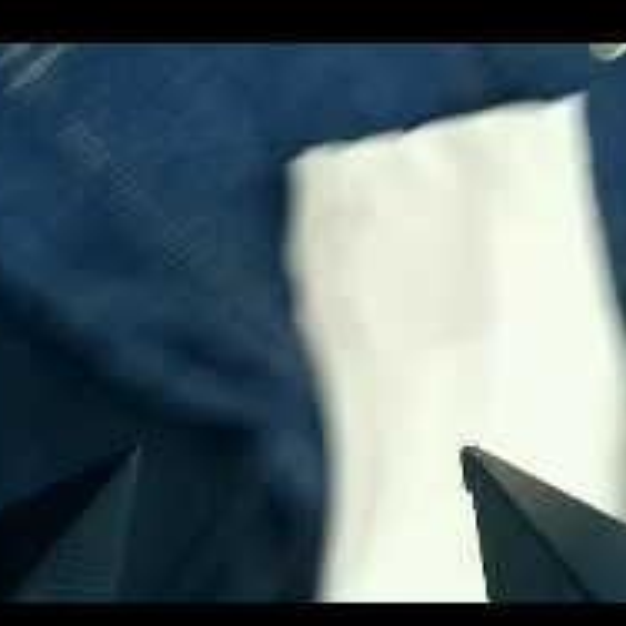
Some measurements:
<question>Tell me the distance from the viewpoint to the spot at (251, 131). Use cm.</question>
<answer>About 23.7 cm</answer>
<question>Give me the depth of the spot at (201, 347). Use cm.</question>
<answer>About 23.0 cm</answer>
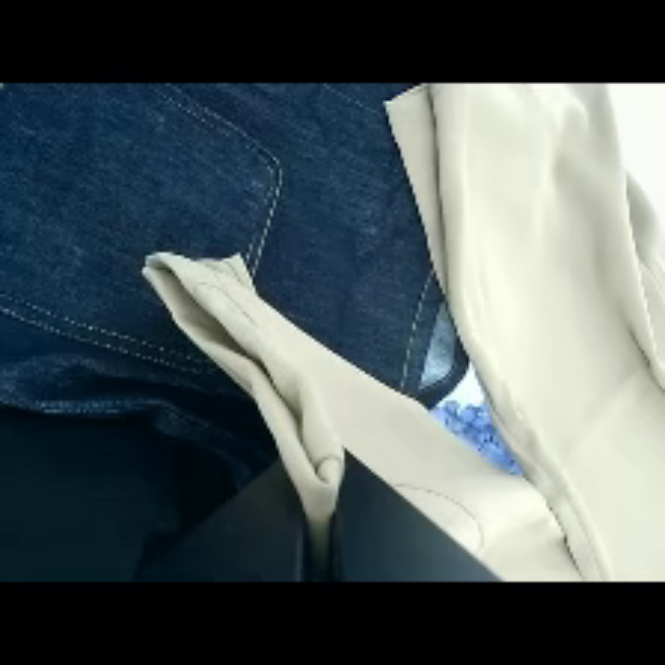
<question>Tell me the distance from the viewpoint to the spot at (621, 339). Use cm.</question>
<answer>About 48.2 cm</answer>
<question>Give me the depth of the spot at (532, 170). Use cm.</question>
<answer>About 43.9 cm</answer>
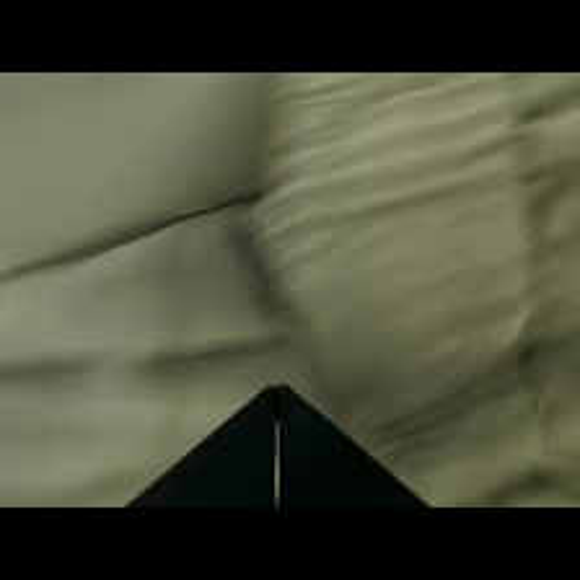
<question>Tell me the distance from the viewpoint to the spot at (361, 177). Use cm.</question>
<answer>About 26.7 cm</answer>
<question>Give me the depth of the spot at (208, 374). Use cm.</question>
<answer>About 26.2 cm</answer>
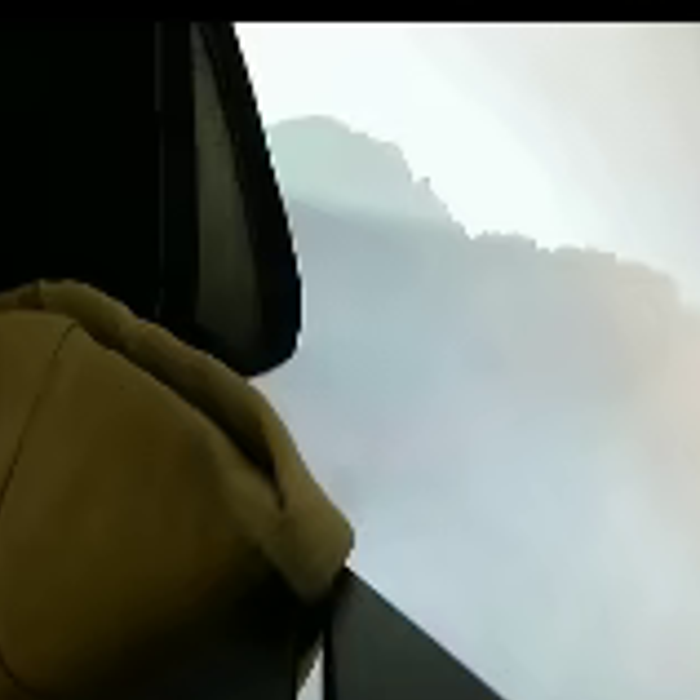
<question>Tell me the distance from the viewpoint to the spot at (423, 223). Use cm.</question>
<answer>About 51.2 cm</answer>
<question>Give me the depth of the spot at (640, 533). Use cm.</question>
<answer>About 50.6 cm</answer>
